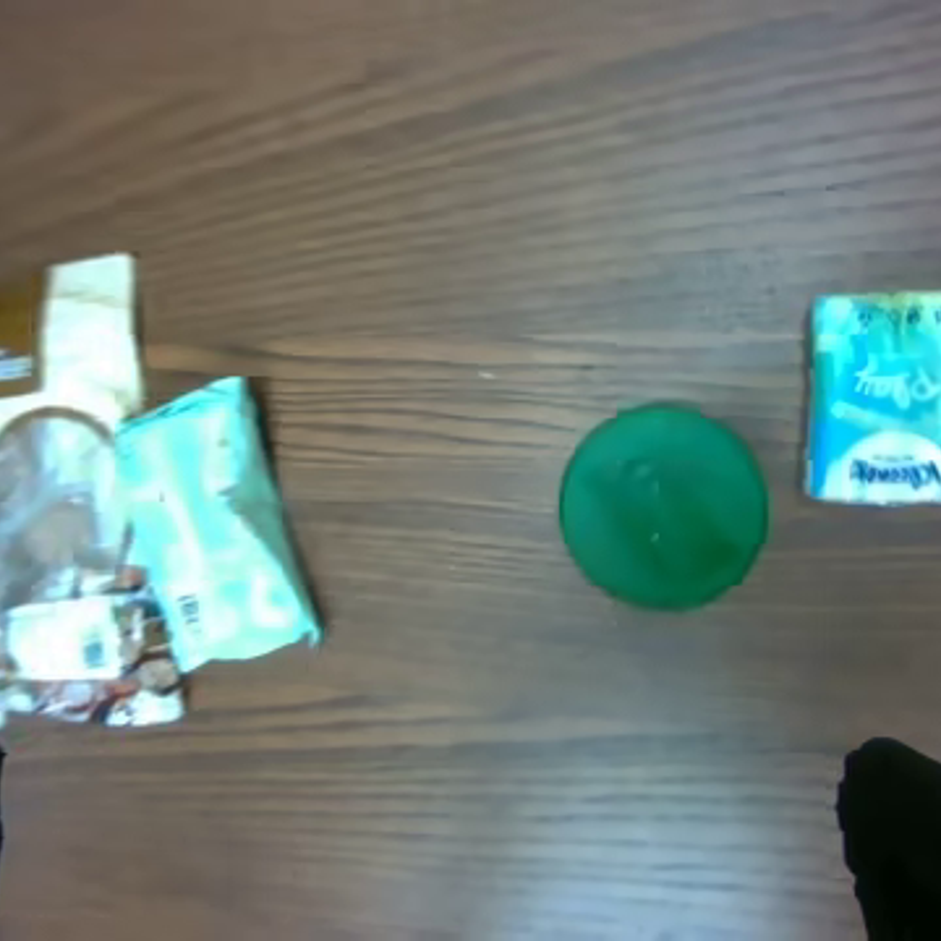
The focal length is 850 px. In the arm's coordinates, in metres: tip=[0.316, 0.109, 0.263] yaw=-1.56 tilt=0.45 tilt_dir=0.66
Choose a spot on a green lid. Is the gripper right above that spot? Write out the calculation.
Green lid: at (662, 487)
Going straight down, the gripper lands at: (605, 535)
Gap right in the image ≈ 0.017 m
Gap up in the image ≈ 0.017 m
Image right, in the arm's axes = (cos(yaw), sin(yaw)) = (cos(-1.56), sin(-1.56)) = (0.011, -1.000)
Image up, in the arm's axes = (-sin(yaw), cos(yaw)) = (1.000, 0.011)
Move = gap right × image right + gap up × image up = 0.017 × (0.011, -1.000) + 0.017 × (1.000, 0.011) = (0.017, -0.017) m
Goal = tip + move = (0.316, 0.109) + (0.017, -0.017) = (0.333, 0.092) m
Length of the move = √(0.017² + (-0.017)²) = 0.024 m
Lined up (within 0.02 m)? 0.024 ≥ 0.02, so no
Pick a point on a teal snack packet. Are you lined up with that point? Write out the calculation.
Teal snack packet: at (895, 341)
Going straight down, the gripper lands at: (605, 535)
Gap right in the image ≈ 0.093 m
Gap up in the image ≈ 0.064 m
Image right, in the arm's axes = (cos(yaw), sin(yaw)) = (cos(-1.56), sin(-1.56)) = (0.011, -1.000)
Image up, in the arm's axes = (-sin(yaw), cos(yaw)) = (1.000, 0.011)
Move = gap right × image right + gap up × image up = 0.093 × (0.011, -1.000) + 0.064 × (1.000, 0.011) = (0.065, -0.092) m
Goal = tip + move = (0.316, 0.109) + (0.065, -0.092) = (0.381, 0.017) m
Length of the move = √(0.065² + (-0.092)²) = 0.113 m
Lined up (within 0.02 m)? 0.113 ≥ 0.02, so no
